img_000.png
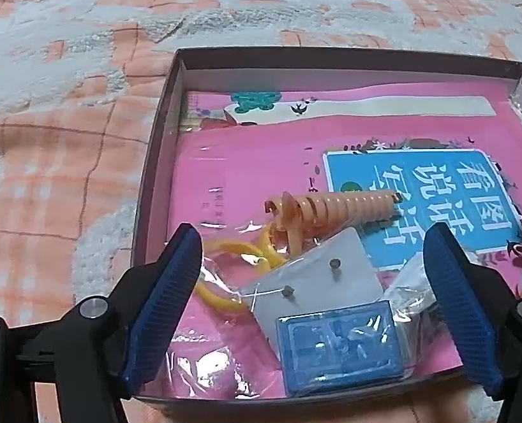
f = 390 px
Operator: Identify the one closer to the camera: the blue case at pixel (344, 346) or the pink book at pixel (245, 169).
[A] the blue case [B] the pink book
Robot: [A]
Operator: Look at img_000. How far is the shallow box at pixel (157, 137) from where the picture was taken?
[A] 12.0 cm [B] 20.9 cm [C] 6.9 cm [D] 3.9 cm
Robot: [B]
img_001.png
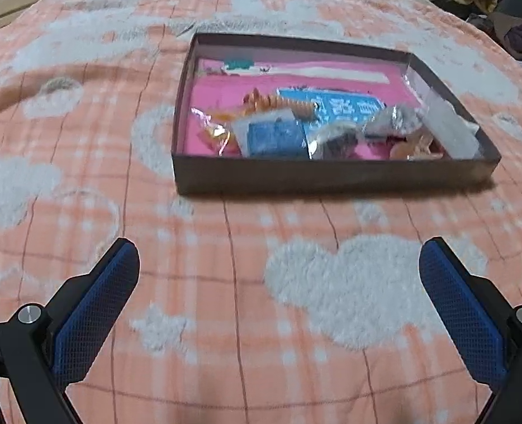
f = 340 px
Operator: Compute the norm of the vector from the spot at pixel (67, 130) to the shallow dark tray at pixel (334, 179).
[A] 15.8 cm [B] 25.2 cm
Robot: [B]
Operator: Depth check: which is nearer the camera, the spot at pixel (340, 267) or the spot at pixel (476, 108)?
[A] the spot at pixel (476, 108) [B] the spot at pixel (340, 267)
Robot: [B]
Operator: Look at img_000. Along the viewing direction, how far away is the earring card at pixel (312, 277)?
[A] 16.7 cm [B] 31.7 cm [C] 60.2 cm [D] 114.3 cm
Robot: [A]
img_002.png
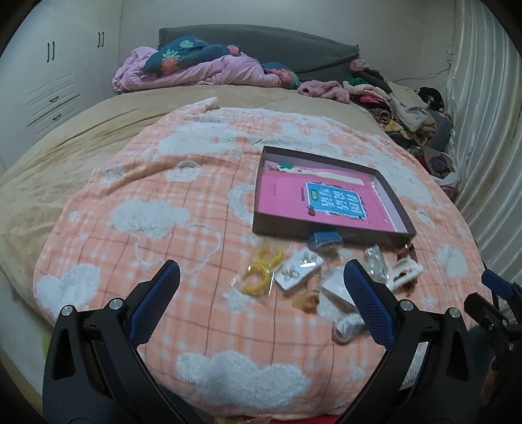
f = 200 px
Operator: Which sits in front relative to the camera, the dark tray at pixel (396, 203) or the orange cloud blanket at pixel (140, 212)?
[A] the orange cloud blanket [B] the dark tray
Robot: [A]
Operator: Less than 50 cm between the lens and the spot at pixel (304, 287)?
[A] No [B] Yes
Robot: [B]
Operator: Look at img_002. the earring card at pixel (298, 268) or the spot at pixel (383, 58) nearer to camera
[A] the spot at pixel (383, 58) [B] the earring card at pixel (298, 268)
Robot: [B]
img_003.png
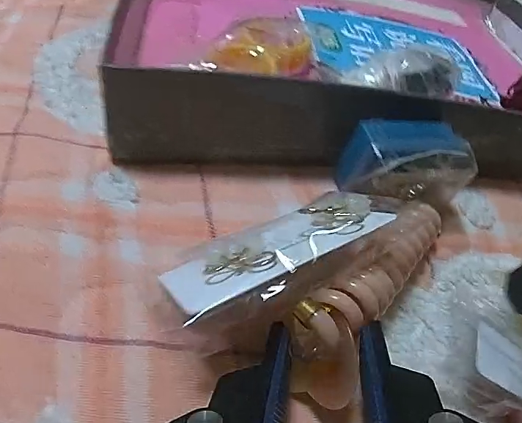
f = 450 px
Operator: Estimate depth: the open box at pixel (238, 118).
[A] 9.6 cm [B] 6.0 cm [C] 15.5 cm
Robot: [C]
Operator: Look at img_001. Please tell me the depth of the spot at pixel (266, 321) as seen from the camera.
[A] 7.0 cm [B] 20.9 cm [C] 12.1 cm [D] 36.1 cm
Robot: [B]
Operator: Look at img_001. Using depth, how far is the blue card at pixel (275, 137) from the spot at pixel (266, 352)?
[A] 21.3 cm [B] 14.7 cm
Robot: [B]
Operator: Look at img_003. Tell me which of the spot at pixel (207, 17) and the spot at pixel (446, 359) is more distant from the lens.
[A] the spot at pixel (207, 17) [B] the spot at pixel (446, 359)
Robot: [A]
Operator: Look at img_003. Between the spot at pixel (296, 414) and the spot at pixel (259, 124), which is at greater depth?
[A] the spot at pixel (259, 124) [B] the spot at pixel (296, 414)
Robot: [A]
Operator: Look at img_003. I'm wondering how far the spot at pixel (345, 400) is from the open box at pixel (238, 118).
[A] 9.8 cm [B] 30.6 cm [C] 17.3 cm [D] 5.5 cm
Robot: [A]
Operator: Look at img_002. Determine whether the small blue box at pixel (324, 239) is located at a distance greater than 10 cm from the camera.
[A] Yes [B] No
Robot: [A]
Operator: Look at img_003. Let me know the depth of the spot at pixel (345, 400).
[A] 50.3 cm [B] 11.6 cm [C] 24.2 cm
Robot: [B]
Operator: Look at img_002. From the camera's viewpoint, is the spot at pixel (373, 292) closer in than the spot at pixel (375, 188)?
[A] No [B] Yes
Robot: [B]
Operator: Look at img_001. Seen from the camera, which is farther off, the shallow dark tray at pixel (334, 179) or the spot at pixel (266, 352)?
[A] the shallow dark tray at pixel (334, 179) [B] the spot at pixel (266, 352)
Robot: [A]
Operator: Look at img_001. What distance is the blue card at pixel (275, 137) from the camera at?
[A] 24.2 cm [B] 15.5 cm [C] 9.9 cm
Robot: [A]
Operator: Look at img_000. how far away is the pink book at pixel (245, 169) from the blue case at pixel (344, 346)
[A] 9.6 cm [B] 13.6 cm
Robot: [B]
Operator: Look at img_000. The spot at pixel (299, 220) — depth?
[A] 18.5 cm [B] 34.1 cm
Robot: [A]
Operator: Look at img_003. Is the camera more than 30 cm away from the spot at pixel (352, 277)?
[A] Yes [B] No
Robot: [B]
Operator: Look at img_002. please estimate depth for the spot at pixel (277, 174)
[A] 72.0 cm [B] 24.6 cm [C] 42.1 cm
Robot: [C]
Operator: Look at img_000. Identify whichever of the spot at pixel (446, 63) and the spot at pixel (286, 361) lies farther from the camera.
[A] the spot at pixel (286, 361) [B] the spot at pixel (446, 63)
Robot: [B]
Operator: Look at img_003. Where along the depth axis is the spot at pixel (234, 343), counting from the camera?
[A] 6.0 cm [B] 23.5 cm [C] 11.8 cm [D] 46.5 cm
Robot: [C]
